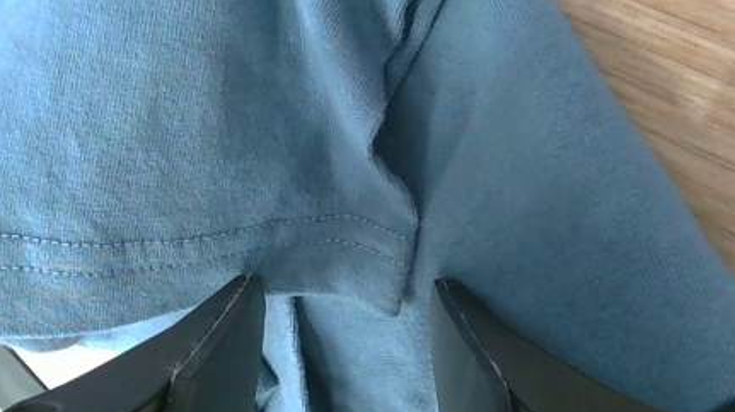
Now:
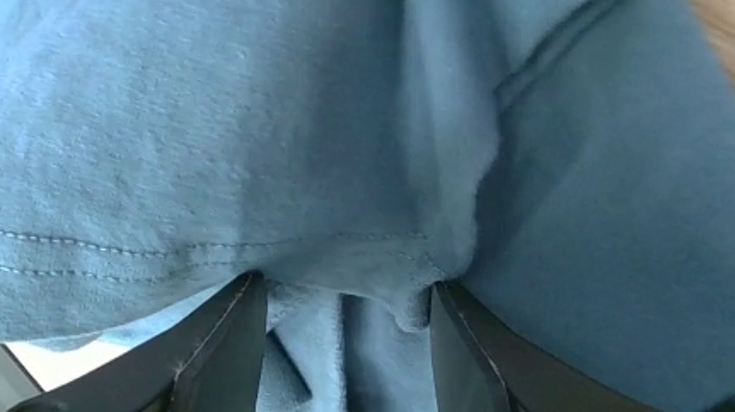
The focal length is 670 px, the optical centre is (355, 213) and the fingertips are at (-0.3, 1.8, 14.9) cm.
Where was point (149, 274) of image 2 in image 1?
[88, 268]
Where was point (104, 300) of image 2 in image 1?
[51, 296]
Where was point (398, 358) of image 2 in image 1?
[353, 338]
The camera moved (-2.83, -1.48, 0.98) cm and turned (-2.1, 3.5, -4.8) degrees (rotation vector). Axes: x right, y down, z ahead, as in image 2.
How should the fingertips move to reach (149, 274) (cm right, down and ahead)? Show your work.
Same point in image 1: (88, 268)
Lens distortion: small
With the camera's turn undone = (88, 268) rotated by (2.1, -3.5, 4.8) degrees = (37, 220)
Shift in x = 37 - 149 = -112 px
Pixels from centre = 37 - 355 = -318 px
Depth = (focal length * move right - pixels from centre * move ahead) / shift = (670 * (-2.83) - (-318) * 0.98) / (-112) = (-1896.1 - (-311.64)) / (-112) = -1584.46 / (-112) = 14.1 cm
Right of the camera = (x - centre x) * depth / focal length = (149 - 355) * 14.1 / 670 = -4.3 cm
Down from the camera = (y - centre y) * depth / focal length = (274 - 213) * 14.1 / 670 = 1.3 cm
Offset = (right, down, depth) - fingertips = (-4.3, 1.3, 14.1) - (-0.3, 1.8, 14.9) = (-4.0, -0.5, -0.8) cm
Between the fingers? maybe
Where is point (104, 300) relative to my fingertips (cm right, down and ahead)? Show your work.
Same point in image 1: (51, 296)
Lens distortion: small
With the camera's turn undone = (51, 296) rotated by (2.1, -3.5, 4.8) degrees = (-4, 245)
Shift in x = -4 - 104 = -108 px
Pixels from centre = -4 - 355 = -359 px
Depth = (focal length * move right - pixels from centre * move ahead) / shift = (670 * (-2.83) - (-359) * 0.98) / (-108) = (-1896.1 - (-351.82)) / (-108) = -1544.28 / (-108) = 14.3 cm
Right of the camera = (x - centre x) * depth / focal length = (104 - 355) * 14.3 / 670 = -5.4 cm
Down from the camera = (y - centre y) * depth / focal length = (300 - 213) * 14.3 / 670 = 1.9 cm
Offset = (right, down, depth) - fingertips = (-5.4, 1.9, 14.3) - (-0.3, 1.8, 14.9) = (-5.1, 0.1, -0.6) cm
Between the fingers? no
